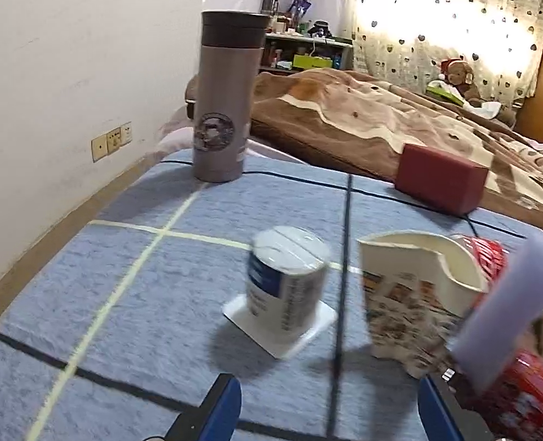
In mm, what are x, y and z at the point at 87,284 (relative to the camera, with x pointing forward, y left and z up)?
(238, 148, -42)

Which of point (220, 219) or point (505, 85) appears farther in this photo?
point (505, 85)

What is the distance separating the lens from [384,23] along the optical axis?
2173 mm

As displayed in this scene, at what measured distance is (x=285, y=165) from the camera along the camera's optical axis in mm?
456

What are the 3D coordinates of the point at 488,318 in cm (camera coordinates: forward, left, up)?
(16.2, -12.7, -5.3)

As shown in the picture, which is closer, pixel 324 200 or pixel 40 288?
pixel 40 288

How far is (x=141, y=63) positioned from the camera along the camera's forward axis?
1287 millimetres

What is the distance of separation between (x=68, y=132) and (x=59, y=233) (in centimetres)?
34.5

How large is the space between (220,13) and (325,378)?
1.099 feet

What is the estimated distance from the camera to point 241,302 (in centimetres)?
23.3

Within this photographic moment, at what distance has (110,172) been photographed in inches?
50.54

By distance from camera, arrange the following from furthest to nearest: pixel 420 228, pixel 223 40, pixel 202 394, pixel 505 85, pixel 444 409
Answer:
1. pixel 505 85
2. pixel 420 228
3. pixel 223 40
4. pixel 202 394
5. pixel 444 409

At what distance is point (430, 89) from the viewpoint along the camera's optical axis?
2.25m

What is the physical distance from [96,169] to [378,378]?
1302 mm

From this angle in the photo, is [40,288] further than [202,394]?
Yes

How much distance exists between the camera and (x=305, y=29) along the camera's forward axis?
2246mm

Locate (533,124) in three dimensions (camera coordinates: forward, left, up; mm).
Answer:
(1864, -1833, 826)

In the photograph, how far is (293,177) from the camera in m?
0.42

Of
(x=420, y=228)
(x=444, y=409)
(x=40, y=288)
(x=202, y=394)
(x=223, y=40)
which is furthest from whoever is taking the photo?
(x=420, y=228)

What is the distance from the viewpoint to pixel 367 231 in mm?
331

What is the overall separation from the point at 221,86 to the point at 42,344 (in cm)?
28.6

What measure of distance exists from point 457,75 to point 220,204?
2.51 m

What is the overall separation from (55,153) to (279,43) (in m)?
1.84
